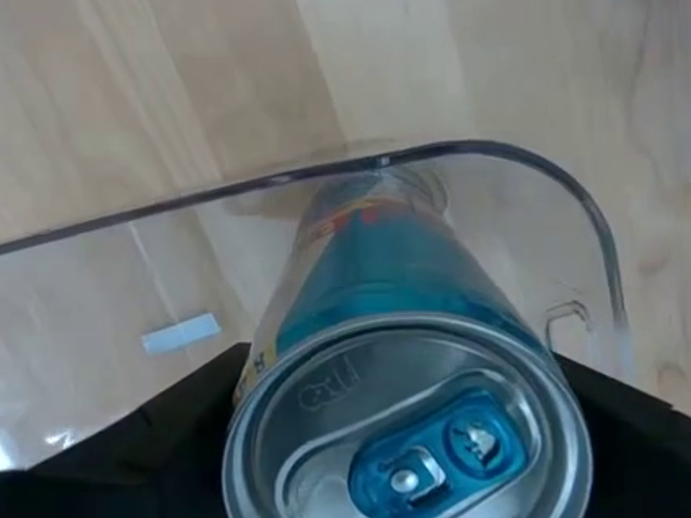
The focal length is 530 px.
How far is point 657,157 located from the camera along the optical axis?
200 mm

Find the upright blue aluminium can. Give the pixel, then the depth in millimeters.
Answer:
(378, 324), 70 millimeters

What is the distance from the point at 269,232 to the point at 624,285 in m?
0.147

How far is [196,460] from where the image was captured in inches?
2.70

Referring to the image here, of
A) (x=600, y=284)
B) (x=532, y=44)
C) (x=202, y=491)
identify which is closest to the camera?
(x=202, y=491)

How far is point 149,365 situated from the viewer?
224 mm

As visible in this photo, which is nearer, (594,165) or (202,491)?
(202,491)

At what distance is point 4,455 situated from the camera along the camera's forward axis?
238 millimetres

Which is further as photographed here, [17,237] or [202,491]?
[17,237]

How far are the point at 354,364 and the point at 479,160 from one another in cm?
14.7

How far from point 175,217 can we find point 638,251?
184 millimetres

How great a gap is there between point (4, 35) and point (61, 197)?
0.059m

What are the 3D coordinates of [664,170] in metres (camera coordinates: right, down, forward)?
(0.122, -0.034, 0.202)

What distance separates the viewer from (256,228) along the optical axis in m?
0.206

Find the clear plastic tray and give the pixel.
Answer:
(582,219)

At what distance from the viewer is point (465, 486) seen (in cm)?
7.4

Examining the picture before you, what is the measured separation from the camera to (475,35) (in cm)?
18.6

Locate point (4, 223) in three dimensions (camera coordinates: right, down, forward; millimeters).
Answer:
(-134, -14, 203)

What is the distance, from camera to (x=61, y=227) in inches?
8.04
